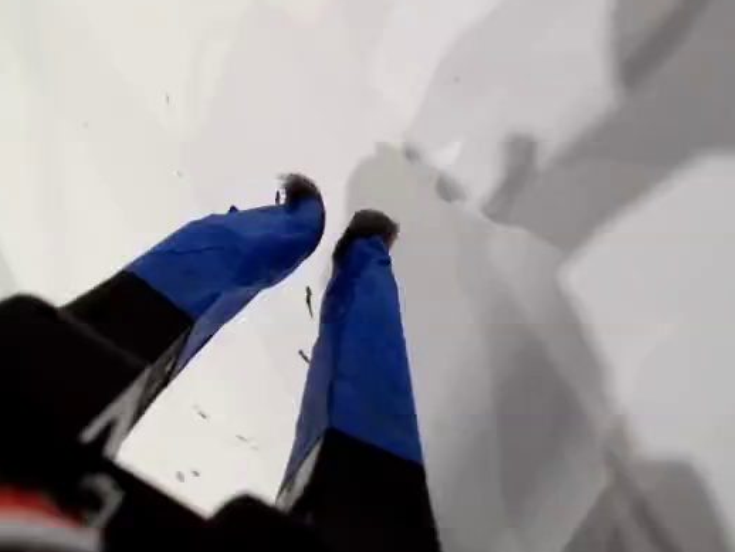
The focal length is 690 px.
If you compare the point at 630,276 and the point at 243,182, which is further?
the point at 243,182

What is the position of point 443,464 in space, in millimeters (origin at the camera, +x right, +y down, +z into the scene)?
(20, 50, 187)

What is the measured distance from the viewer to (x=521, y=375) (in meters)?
0.17

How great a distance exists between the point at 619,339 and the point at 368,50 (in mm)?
96

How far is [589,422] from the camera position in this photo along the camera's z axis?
0.537 feet

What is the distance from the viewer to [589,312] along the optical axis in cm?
16.1

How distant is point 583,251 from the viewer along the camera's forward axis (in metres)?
0.16

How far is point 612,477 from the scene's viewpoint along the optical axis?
0.533 ft

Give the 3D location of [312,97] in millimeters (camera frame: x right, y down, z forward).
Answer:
(-16, -51, 197)

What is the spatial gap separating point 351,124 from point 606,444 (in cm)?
10.3

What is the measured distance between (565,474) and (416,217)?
73mm

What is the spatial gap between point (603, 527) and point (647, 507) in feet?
0.04

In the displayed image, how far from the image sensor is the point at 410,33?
17.7 cm

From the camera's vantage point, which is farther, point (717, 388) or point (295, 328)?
point (295, 328)

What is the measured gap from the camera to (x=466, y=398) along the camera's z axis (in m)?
0.18

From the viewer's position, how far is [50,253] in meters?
0.28

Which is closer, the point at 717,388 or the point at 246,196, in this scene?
the point at 717,388

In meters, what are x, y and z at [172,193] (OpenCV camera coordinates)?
(-0.067, -0.028, 0.235)

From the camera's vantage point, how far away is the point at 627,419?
0.16m

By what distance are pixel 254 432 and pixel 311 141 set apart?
3.71 inches

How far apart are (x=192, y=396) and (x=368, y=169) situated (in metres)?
0.11
